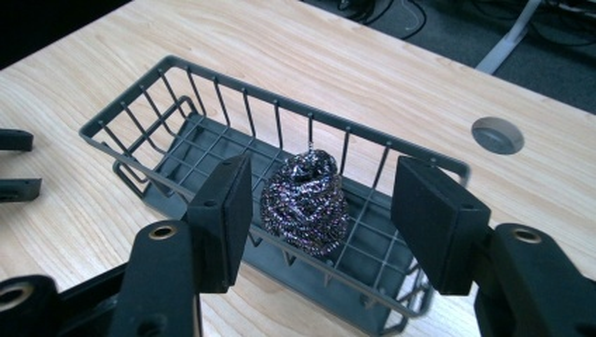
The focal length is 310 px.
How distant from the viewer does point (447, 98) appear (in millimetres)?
340

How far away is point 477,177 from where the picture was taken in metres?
0.28

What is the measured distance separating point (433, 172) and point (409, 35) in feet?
5.18

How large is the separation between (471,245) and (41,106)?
46.2 cm

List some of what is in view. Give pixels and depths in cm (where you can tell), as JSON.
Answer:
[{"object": "grey cable cap", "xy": [498, 134]}, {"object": "wire basket", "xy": [151, 84]}, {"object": "steel scourer", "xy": [304, 201], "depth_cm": 17.0}]

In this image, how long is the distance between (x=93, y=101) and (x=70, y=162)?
0.09 m

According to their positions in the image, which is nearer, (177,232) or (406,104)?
(177,232)

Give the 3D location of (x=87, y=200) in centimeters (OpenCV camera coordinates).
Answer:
(-20.0, 3.0, 28.9)

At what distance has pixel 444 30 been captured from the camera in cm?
146.8

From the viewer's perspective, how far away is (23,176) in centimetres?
30.8

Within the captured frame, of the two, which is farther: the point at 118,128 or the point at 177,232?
the point at 118,128

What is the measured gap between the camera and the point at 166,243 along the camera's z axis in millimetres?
64

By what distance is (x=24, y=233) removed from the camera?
0.27 meters

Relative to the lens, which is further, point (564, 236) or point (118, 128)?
point (118, 128)

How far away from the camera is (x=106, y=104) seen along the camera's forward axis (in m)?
0.36

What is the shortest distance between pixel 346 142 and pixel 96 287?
0.16m

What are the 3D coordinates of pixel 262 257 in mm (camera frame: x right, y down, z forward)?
(-27, 69, 235)

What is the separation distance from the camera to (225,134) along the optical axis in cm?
27.6
